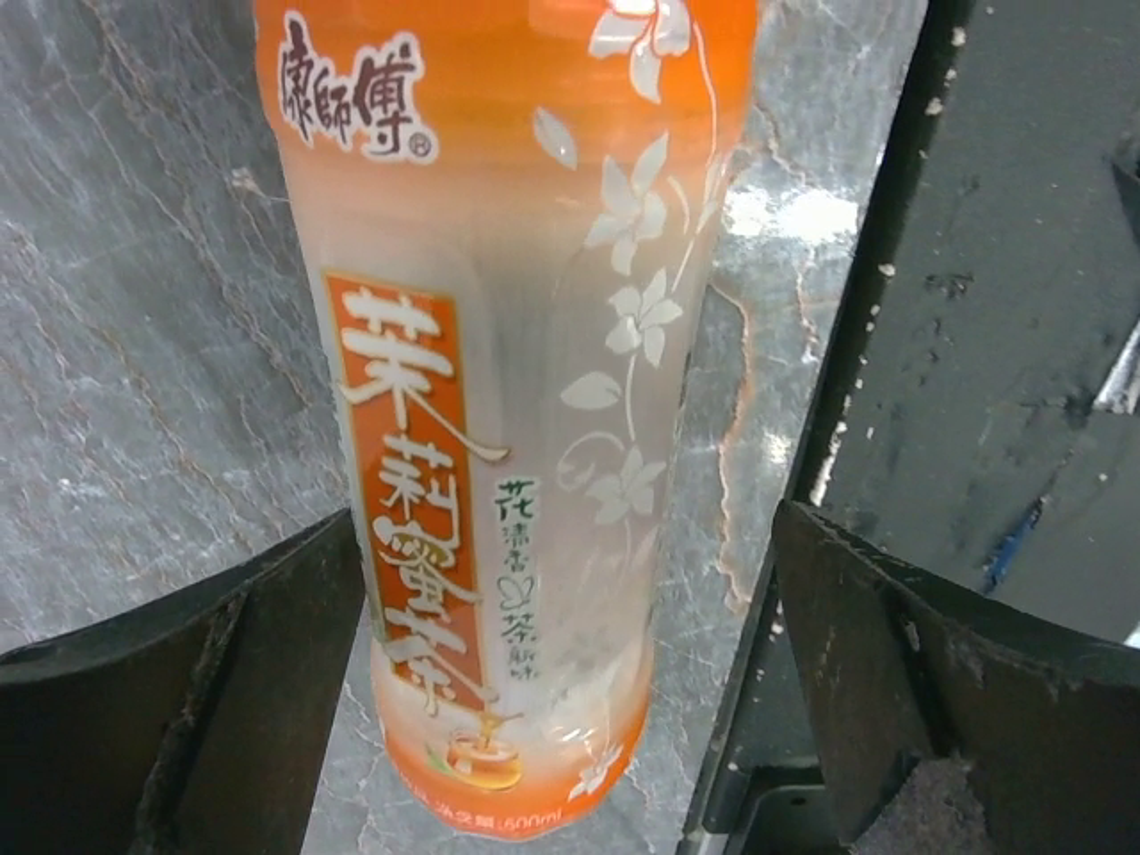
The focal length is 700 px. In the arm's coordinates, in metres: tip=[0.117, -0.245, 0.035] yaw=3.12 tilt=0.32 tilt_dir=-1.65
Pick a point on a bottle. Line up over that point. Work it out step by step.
Bottle: at (504, 164)
Where the gripper would land: (572, 517)
Gap right in the picture ≈ -0.006 m
Gap up in the picture ≈ 0.080 m
Picture right, in the arm's axes = (cos(yaw), sin(yaw)) = (cos(3.12), sin(3.12)) = (-1.000, 0.022)
Picture up, in the arm's axes = (-sin(yaw), cos(yaw)) = (-0.022, -1.000)
Move = gap right · picture right + gap up · picture up = -0.006 · (-1.000, 0.022) + 0.080 · (-0.022, -1.000) = (0.004, -0.080) m
Target = tip + move = (0.117, -0.245) + (0.004, -0.080) = (0.121, -0.325) m
Length of the move = √(0.004² + (-0.080)²) = 0.080 m
Lined up before moving (within 0.02 m)? 0.080 ≥ 0.02, so no
